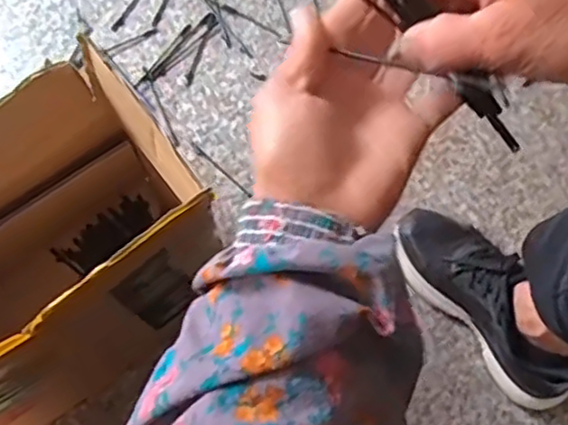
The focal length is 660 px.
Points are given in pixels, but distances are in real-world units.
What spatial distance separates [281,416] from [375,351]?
5.2 centimetres

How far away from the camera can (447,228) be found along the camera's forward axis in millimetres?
712

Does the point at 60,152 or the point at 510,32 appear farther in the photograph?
the point at 60,152

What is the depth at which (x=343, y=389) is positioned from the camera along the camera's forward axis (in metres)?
0.270

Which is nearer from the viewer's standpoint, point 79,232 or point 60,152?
point 60,152

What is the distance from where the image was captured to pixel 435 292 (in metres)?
0.721

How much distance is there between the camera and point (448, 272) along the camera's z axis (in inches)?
27.43

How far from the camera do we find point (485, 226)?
30.65 inches

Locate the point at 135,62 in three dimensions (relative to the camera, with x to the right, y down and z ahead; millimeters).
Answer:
(-187, -190, 841)

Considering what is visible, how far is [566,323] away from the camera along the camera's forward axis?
1.841 feet

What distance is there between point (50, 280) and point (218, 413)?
22.50 inches

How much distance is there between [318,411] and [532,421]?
531 millimetres

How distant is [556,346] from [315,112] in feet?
1.461

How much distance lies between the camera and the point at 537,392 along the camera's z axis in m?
0.671

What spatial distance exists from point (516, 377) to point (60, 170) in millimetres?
496

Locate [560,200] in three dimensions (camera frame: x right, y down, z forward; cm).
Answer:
(33.3, -1.4, 79.0)

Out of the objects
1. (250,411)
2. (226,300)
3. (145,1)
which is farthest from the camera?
(145,1)

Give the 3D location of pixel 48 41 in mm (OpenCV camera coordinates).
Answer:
(-305, -222, 863)

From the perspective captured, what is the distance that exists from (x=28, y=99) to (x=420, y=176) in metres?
0.454

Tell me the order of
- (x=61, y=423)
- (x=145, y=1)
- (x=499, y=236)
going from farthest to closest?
(x=145, y=1), (x=499, y=236), (x=61, y=423)

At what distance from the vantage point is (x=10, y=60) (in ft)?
2.784

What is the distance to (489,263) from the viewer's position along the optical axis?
0.664 m
